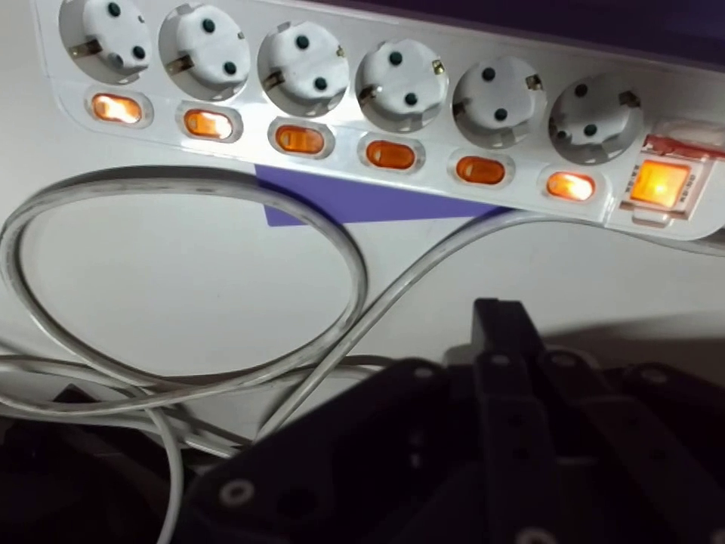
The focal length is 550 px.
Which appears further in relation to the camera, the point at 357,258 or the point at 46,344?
the point at 46,344

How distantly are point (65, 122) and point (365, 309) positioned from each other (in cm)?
19.3

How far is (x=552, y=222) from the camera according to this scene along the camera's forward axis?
0.967ft

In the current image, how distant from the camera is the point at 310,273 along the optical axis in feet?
1.10

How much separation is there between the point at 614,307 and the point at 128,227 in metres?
0.29

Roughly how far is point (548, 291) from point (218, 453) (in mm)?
258

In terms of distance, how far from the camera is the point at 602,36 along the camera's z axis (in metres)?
0.25

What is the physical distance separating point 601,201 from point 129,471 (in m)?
0.40

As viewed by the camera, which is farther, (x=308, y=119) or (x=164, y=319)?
(x=164, y=319)

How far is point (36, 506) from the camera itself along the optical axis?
1.292 feet

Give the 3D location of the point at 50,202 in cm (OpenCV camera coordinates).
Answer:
(-17.3, -3.9, 32.3)

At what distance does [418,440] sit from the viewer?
0.12 metres

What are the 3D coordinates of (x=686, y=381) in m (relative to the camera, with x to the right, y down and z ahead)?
(0.070, 0.024, 0.114)

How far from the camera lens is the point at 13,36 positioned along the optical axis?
286 millimetres

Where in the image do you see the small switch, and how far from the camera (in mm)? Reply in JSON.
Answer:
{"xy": [569, 187], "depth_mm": 249}

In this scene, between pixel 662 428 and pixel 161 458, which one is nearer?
pixel 662 428

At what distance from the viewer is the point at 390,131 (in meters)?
0.25

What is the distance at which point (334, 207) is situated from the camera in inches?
12.19

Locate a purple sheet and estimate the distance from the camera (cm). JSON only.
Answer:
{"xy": [399, 200], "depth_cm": 30.1}
